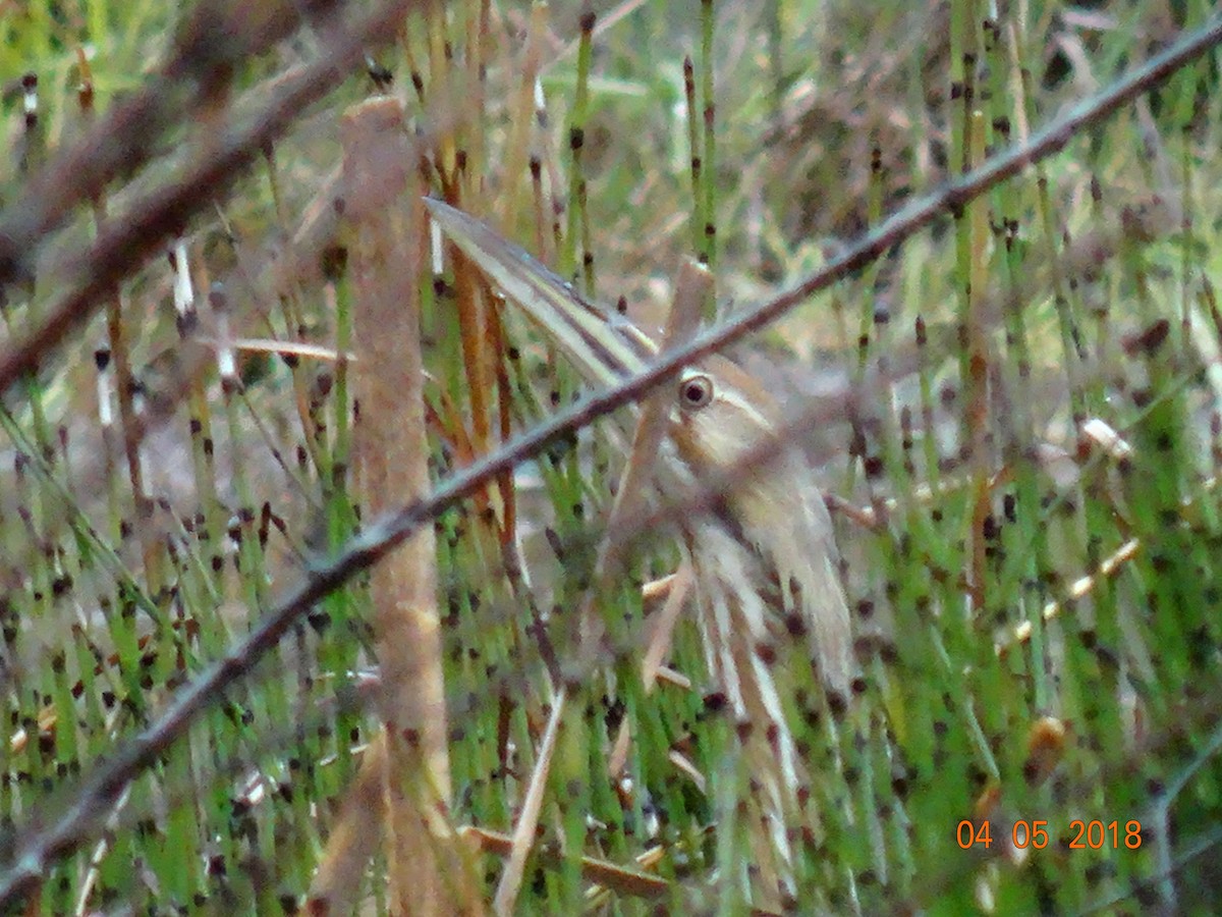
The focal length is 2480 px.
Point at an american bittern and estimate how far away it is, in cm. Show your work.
Position in the image: (722, 543)
Edge pixels: (434, 201), (790, 895)
Apparent size = √((790 − 434)² + (895 − 201)²) = 780 px
True size ≈ 22.0 cm
Distance = focal length × true size ÷ apparent size = 2480 × 22.0 ÷ 780 = 69.9 cm
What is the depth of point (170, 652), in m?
0.67
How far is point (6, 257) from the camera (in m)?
0.36
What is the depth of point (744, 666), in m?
0.70
